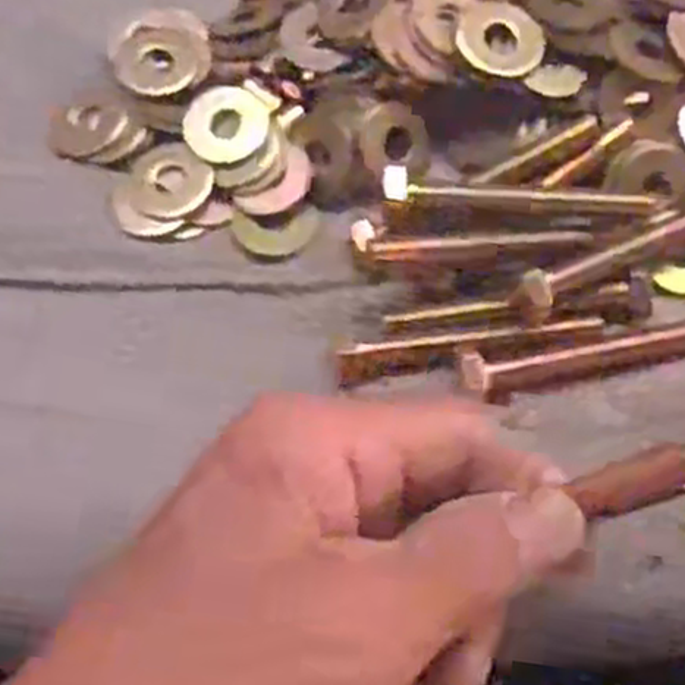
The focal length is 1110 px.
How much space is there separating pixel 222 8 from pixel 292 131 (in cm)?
4.9

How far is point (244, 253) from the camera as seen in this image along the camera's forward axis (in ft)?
0.898

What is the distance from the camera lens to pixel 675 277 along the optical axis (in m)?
0.269

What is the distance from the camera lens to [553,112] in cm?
27.0

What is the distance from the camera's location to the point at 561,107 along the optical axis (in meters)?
0.270

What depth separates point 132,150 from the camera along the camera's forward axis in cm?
28.4

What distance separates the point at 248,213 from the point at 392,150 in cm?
3.9

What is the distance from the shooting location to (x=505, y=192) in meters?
0.264

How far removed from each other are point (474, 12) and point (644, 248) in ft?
0.229

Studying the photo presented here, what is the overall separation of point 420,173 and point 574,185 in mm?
37

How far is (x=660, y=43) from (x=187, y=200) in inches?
4.86

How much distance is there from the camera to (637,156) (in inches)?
10.59

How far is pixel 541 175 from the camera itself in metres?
0.265

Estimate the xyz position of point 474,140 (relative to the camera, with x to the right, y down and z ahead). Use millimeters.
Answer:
(32, -49, 269)

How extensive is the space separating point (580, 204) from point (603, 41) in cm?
4.2

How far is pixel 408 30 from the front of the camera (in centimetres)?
26.4

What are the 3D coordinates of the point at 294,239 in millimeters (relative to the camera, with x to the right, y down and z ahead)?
(-12, -25, 275)

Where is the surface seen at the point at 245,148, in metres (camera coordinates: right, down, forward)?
(-0.024, -0.049, 0.280)
